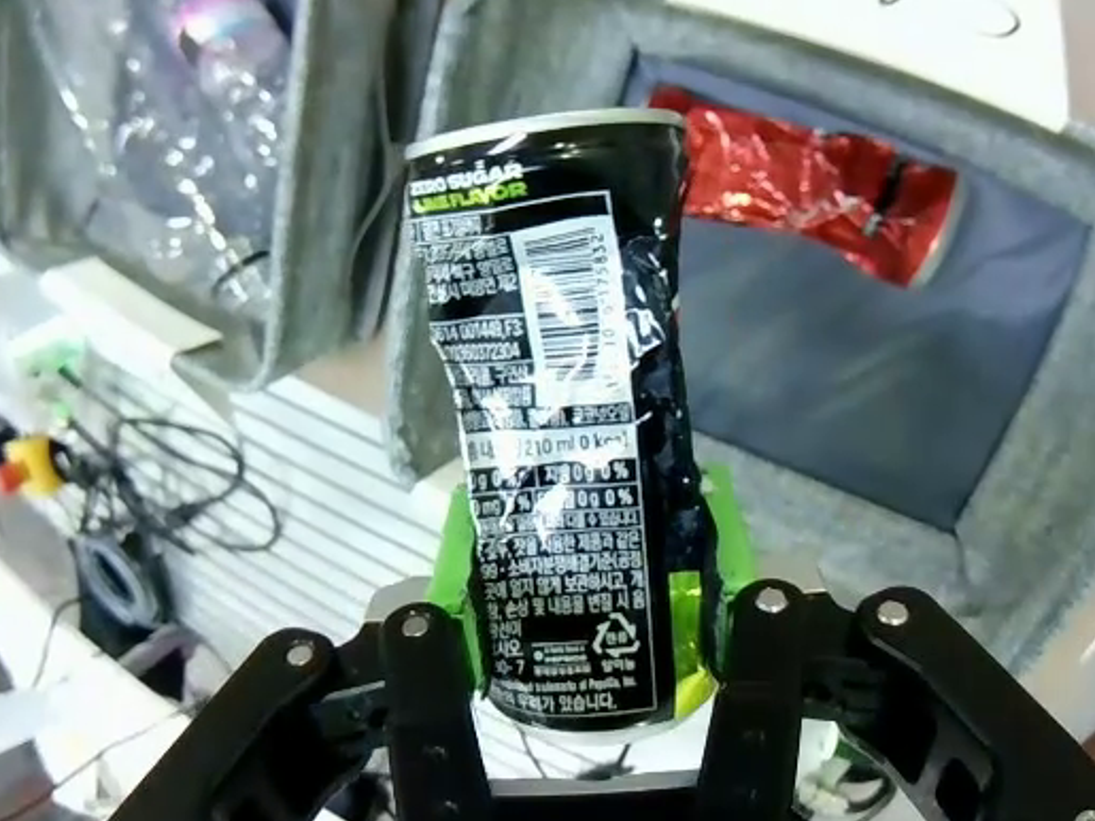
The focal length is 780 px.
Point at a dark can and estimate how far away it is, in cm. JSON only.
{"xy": [543, 218], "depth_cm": 11.6}
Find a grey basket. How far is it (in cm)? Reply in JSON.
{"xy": [543, 37], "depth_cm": 30.0}
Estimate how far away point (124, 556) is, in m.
0.768
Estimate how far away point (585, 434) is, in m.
0.121
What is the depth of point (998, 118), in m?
0.259
